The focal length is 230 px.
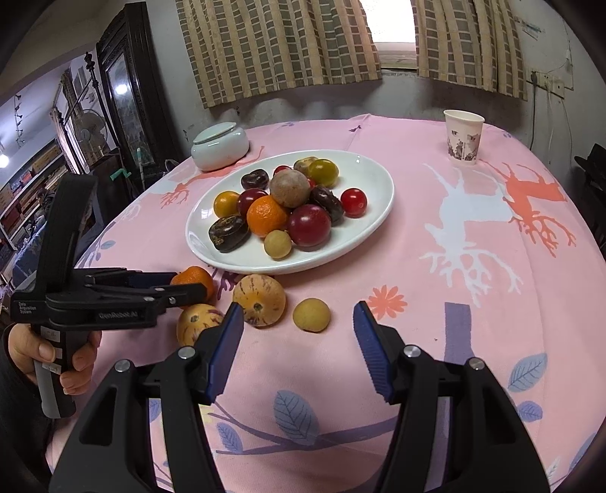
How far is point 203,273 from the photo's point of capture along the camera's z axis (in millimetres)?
198

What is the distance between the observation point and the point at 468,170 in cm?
27.8

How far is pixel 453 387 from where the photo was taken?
0.061m

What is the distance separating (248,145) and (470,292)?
51.2cm

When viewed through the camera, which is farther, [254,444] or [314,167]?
[314,167]

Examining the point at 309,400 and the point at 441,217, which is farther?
the point at 441,217

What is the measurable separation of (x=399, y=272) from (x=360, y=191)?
97 millimetres

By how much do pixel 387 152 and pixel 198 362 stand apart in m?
0.400

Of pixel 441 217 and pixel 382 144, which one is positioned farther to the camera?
pixel 382 144

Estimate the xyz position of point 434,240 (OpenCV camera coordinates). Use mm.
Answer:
(137, -8, 208)

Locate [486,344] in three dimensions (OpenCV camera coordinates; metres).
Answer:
(0.141, 0.073, 0.123)

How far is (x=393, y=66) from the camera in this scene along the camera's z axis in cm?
67.8

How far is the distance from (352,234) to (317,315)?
0.322 ft

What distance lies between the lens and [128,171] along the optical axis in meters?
1.391

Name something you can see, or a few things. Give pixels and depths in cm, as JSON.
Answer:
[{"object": "small yellow fruit", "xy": [311, 314], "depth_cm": 16.4}, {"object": "orange", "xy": [193, 278], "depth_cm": 19.1}]

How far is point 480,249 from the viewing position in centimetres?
18.1

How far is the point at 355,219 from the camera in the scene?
9.76 inches

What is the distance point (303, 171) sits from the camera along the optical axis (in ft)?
1.041
